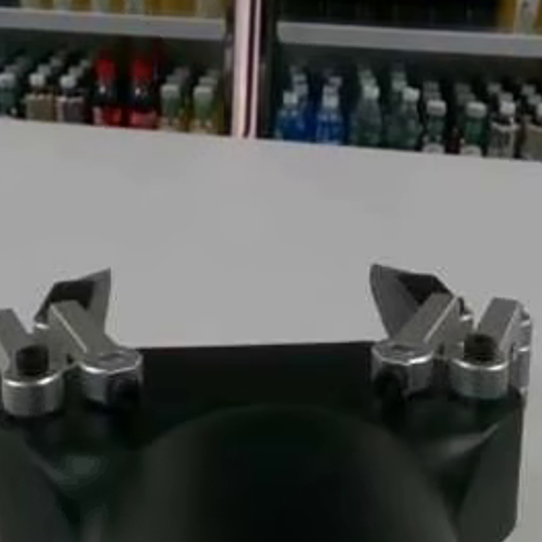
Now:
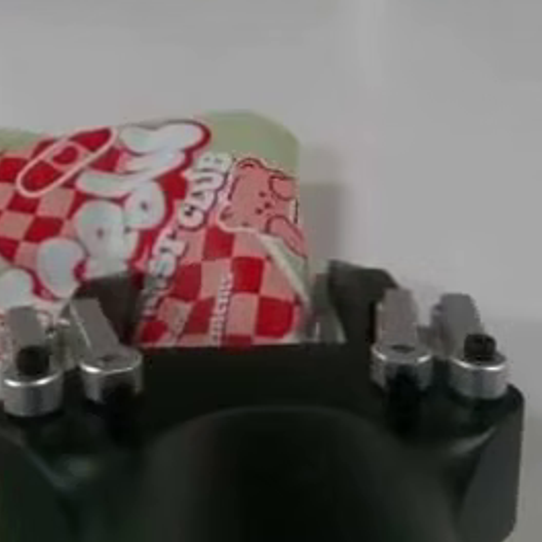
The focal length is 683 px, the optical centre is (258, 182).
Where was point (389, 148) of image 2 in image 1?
[53, 261]
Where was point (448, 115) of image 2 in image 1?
[113, 241]
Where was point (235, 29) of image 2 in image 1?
[6, 157]
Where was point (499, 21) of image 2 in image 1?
[208, 171]
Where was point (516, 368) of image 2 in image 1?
hidden
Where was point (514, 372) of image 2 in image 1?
hidden
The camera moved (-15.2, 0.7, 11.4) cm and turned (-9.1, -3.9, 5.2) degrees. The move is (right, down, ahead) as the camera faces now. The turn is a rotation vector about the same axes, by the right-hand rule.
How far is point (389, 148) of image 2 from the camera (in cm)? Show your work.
In image 1: (53, 261)
Lens distortion: small
With the camera's turn undone = (53, 261) rotated by (9.1, 3.9, -5.2) degrees = (107, 168)
Shift in x = 107 − 389 = -282 px
Pixels from centre = 107 − 258 = -151 px
Depth = (focal length × move right − pixels from centre × move ahead) / shift = (683 × (-15.2) − (-151) × 11.4) / (-282) = (-10381.6 − (-1721.4)) / (-282) = -8660.2 / (-282) = 30.7 cm
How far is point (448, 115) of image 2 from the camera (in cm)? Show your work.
In image 1: (113, 241)
Lens distortion: small
With the camera's turn undone = (113, 241) rotated by (9.1, 3.9, -5.2) degrees = (162, 143)
Shift in x = 162 − 448 = -286 px
Pixels from centre = 162 − 258 = -96 px
Depth = (focal length × move right − pixels from centre × move ahead) / shift = (683 × (-15.2) − (-96) × 11.4) / (-286) = (-10381.6 − (-1094.4)) / (-286) = -9287.2 / (-286) = 32.5 cm
